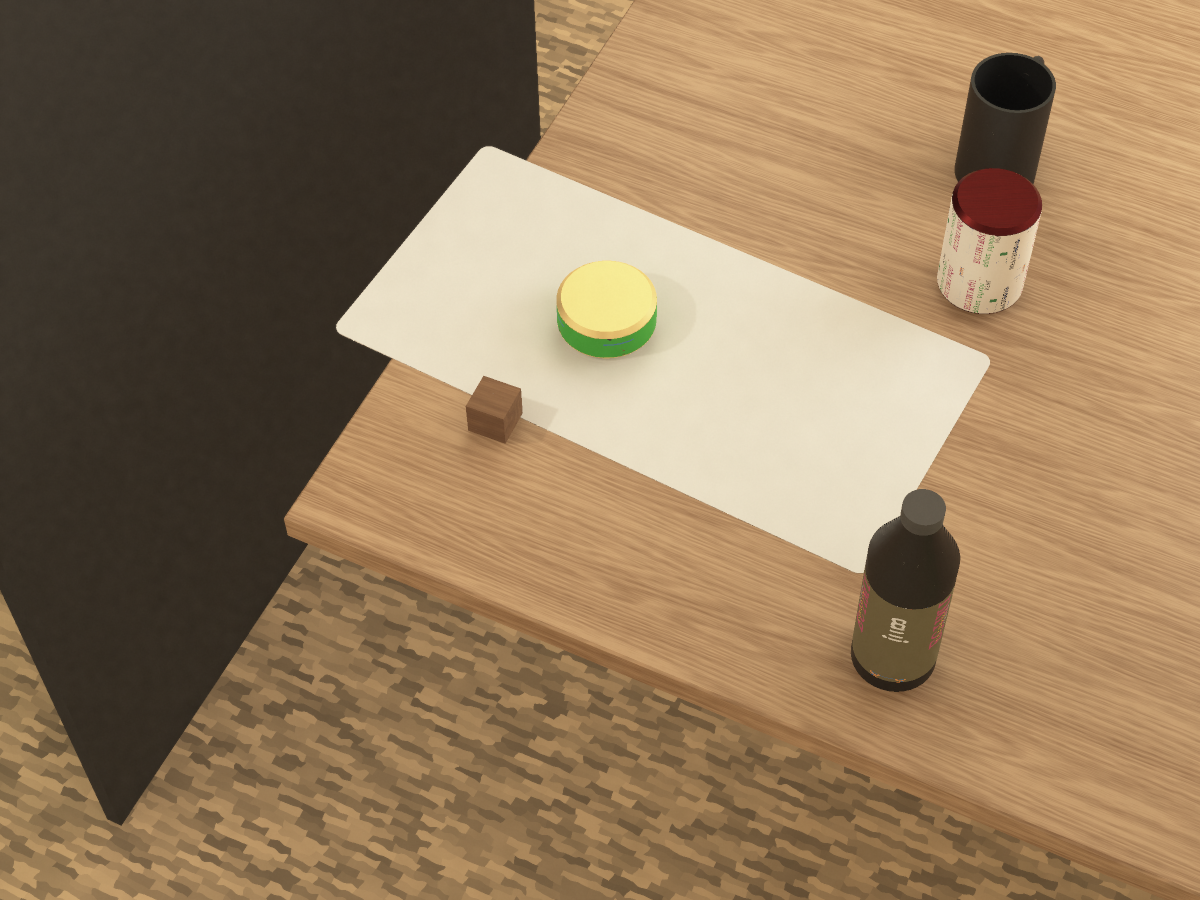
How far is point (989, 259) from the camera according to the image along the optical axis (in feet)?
5.688

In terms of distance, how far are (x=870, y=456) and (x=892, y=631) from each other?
231mm

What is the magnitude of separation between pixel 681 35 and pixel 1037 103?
355 millimetres

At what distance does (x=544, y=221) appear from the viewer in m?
1.862

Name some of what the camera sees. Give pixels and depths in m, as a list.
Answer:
- can (988, 240): 1.716 m
- bottle (905, 595): 1.474 m

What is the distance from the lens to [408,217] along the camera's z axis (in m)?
2.635

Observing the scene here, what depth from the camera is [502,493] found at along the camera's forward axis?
5.561 ft

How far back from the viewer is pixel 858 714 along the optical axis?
5.170 ft

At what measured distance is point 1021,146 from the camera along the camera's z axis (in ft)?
5.951

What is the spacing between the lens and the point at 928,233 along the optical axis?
1.850m

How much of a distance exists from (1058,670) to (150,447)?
1041 millimetres

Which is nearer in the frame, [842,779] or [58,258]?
[58,258]

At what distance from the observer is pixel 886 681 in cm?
157.6

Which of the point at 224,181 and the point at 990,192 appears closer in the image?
the point at 990,192

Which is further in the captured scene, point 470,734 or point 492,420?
point 470,734

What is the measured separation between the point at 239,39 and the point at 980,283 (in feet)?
2.599

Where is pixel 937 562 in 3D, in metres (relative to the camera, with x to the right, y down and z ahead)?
(0.235, 0.078, 1.462)

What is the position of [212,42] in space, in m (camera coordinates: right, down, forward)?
(-0.375, -0.394, 2.029)
